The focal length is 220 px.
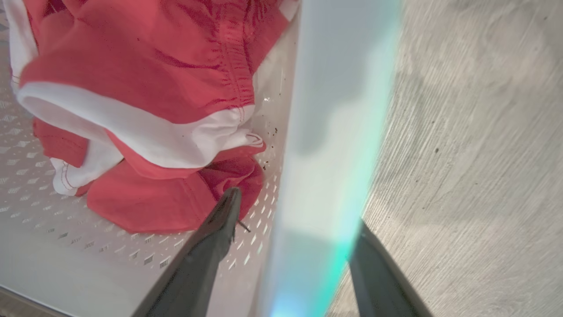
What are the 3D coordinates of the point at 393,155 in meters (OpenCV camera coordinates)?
(0.100, -0.001, 0.188)

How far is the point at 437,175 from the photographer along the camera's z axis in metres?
0.187

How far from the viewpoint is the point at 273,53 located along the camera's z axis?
161 millimetres

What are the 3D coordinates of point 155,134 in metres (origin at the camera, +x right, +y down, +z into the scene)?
(-0.066, -0.012, 0.116)

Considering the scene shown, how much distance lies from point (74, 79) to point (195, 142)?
0.063m

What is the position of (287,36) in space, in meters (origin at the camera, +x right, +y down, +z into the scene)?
(0.006, -0.086, 0.154)

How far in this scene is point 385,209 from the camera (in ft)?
0.694

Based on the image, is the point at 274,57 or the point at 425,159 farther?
the point at 425,159

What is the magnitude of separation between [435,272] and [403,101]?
0.199 meters

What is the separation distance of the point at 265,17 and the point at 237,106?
60 millimetres

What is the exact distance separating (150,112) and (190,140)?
0.086ft

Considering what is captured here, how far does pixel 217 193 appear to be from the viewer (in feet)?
0.543

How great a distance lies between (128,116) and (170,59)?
4.5 cm

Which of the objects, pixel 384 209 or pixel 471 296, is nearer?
pixel 384 209

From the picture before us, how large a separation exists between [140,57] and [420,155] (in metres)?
0.217

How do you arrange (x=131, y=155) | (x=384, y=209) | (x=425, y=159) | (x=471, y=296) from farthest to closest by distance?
1. (x=471, y=296)
2. (x=384, y=209)
3. (x=425, y=159)
4. (x=131, y=155)

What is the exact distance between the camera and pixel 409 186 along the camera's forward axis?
0.196 meters

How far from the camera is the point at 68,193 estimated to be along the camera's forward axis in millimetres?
179

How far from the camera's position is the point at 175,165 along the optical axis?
0.402 ft

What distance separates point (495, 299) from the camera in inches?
9.10

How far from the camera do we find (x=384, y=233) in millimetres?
223

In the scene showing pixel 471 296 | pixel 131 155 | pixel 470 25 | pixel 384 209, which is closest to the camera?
pixel 131 155
